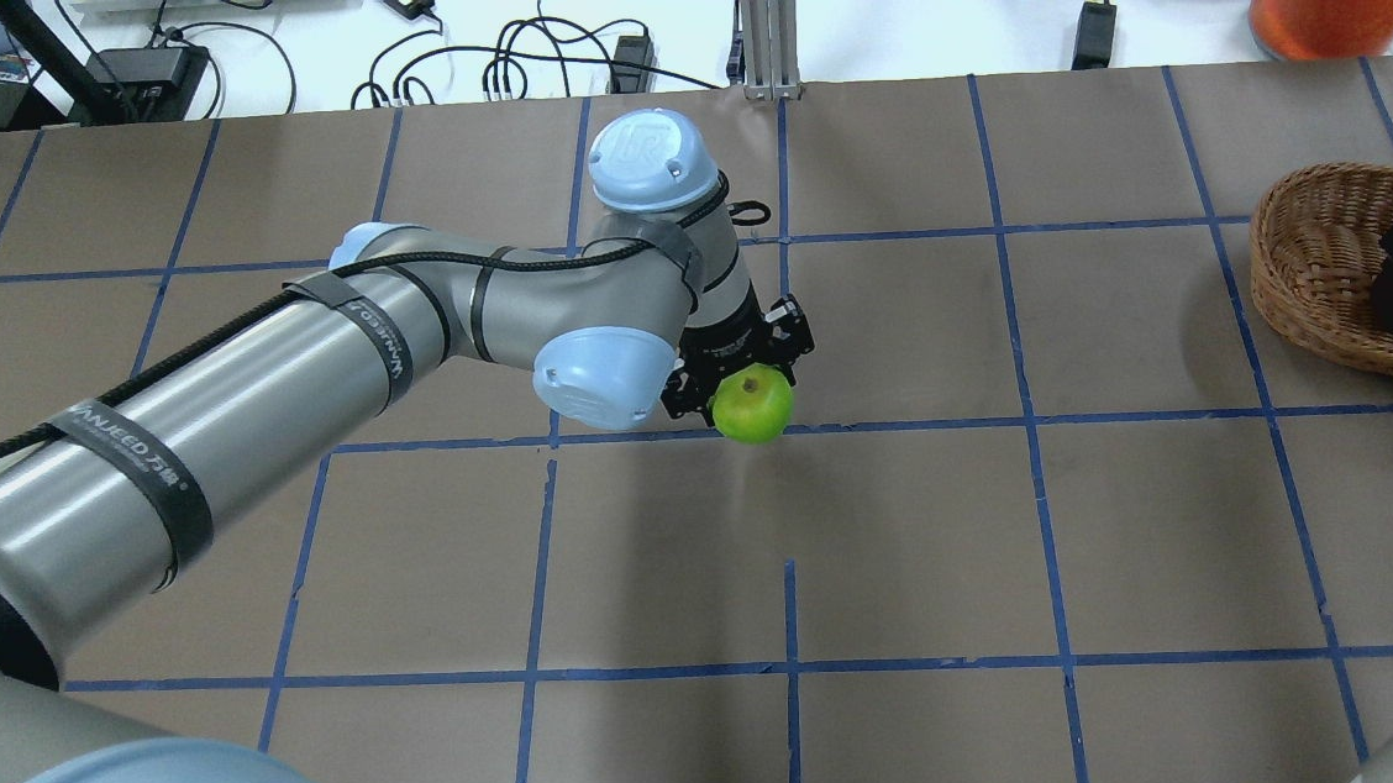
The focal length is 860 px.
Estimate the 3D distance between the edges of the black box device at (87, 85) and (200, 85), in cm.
14.0
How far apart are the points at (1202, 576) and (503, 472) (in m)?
0.69
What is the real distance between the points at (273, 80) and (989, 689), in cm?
126.4
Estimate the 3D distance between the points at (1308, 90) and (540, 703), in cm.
110.8
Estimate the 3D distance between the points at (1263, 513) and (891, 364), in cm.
38.6
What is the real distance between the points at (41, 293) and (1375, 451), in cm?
146.2
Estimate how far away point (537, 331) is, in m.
0.51
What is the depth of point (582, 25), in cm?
124.1
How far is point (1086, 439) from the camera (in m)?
0.86
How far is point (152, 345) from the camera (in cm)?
97.7
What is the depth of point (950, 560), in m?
0.82
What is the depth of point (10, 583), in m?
0.29
